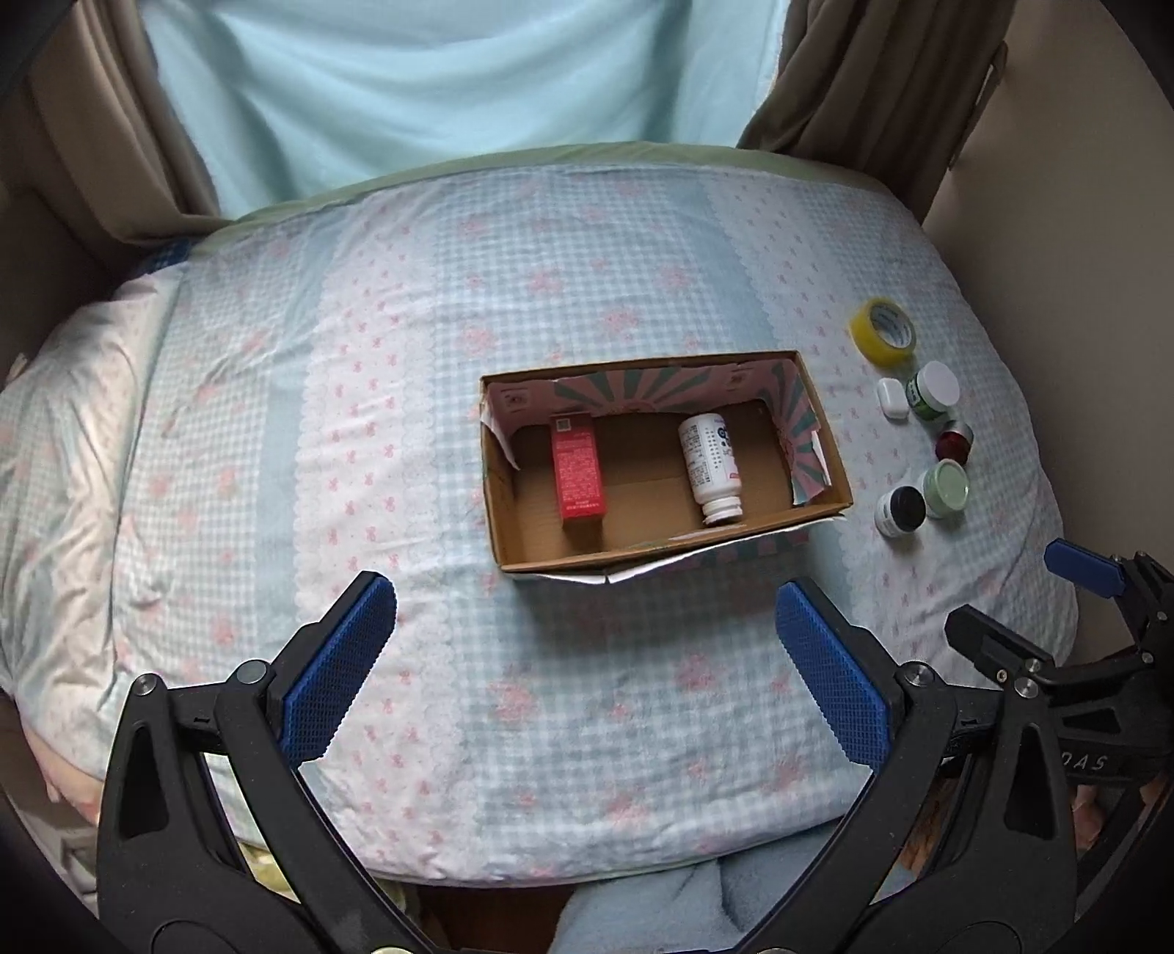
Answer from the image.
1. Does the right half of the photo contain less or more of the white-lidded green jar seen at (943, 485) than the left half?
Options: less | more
more
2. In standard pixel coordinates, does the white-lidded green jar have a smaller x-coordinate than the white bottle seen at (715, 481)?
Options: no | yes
no
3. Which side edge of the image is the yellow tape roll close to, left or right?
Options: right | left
right
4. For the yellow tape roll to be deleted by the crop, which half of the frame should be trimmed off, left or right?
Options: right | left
right
